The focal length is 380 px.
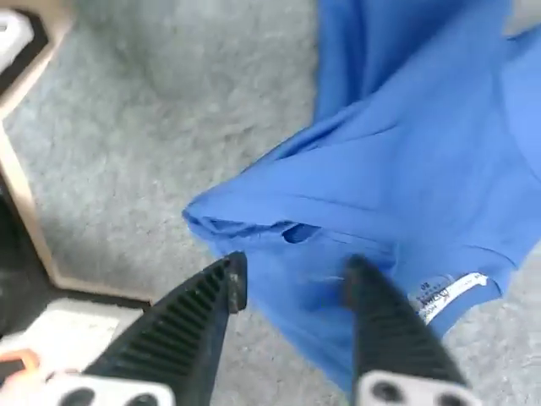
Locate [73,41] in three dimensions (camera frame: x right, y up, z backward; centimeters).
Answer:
(-11.0, 8.7, -20.5)

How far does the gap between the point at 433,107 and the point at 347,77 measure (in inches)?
2.25

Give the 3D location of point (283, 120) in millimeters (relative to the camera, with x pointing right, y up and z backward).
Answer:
(3, 51, -232)

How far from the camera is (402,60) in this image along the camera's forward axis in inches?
8.81

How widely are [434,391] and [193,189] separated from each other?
188 millimetres

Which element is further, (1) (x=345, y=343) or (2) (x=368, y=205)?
(1) (x=345, y=343)

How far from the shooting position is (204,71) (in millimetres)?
218

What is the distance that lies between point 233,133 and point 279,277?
0.097 metres

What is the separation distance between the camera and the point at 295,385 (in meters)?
0.280

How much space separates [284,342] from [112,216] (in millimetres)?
143

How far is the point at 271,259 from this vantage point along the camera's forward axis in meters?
0.245

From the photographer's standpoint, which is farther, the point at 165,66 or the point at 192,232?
the point at 192,232

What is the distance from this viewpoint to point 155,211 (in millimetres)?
236

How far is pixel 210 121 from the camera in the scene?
226 millimetres

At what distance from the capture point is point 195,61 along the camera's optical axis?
0.709ft

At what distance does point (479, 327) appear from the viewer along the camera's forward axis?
29.6cm

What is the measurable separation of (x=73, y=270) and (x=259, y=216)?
0.407 feet

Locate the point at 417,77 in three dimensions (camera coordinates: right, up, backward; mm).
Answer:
(79, 72, -219)

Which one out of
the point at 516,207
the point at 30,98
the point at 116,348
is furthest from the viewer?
the point at 516,207

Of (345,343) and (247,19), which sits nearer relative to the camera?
(247,19)

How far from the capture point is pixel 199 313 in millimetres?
101

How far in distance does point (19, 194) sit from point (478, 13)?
11.18 inches

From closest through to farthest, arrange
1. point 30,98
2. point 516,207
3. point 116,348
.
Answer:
point 116,348 < point 30,98 < point 516,207
